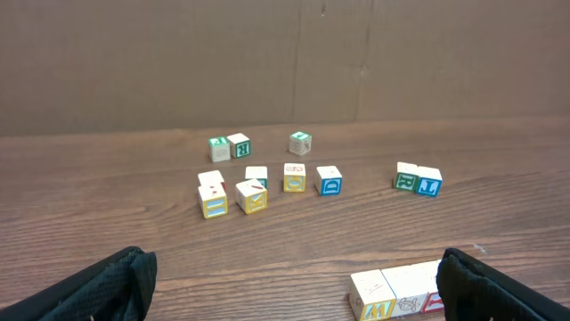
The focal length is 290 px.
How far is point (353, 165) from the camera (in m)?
0.497
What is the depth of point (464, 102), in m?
0.709
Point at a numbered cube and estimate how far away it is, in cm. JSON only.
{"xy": [250, 190], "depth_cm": 37.1}
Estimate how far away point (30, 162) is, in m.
0.465
